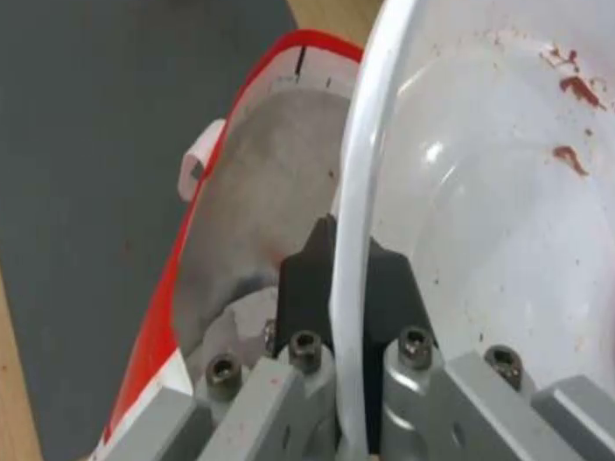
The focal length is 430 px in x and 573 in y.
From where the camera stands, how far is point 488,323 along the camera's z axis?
0.183 meters

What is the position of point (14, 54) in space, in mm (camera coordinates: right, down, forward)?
(-307, -138, 433)

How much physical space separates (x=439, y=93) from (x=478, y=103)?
20 mm

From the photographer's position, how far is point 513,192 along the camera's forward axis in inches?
7.14

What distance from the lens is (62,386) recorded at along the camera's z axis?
0.367 meters

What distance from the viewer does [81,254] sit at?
403mm

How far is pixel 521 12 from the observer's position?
0.165m

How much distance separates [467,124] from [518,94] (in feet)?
0.083

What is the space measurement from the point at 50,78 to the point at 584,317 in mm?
493

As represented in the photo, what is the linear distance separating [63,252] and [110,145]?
98 mm

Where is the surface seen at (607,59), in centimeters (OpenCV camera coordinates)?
(12.7, -5.4, 17.7)

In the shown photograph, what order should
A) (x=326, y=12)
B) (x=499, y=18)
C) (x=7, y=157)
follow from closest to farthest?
(x=499, y=18) → (x=7, y=157) → (x=326, y=12)

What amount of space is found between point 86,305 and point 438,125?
1.151 feet

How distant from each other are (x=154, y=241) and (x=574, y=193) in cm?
37.1

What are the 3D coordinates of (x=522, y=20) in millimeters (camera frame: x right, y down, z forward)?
(86, -63, 167)

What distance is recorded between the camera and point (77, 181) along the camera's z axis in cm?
42.1

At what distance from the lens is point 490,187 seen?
17.9cm

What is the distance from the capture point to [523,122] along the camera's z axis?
0.180m

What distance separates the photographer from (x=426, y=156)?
17.0cm

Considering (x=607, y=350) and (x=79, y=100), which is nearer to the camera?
(x=607, y=350)

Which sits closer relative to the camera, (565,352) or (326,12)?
(565,352)

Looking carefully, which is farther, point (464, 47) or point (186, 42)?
point (186, 42)

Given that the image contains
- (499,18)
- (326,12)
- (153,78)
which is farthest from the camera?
(326,12)
